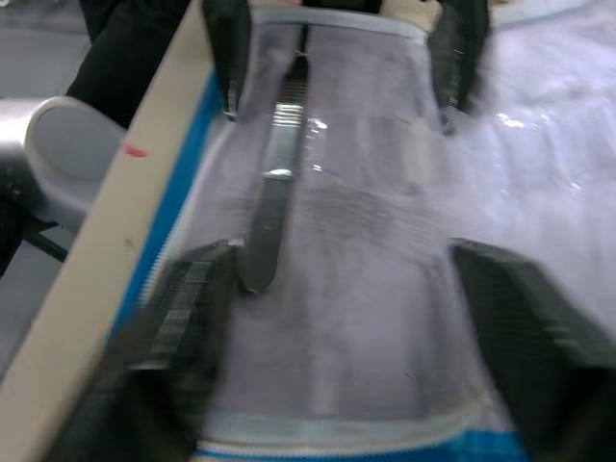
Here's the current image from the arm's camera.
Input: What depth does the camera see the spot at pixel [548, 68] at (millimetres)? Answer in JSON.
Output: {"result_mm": 143}
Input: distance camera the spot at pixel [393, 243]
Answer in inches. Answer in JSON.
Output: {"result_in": 4.3}
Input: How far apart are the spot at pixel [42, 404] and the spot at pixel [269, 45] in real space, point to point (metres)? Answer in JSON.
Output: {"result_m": 0.142}
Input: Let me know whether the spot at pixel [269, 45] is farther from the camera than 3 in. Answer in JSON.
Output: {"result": true}
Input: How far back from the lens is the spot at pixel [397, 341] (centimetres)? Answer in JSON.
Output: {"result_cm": 9.3}
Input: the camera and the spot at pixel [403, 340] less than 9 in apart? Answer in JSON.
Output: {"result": true}
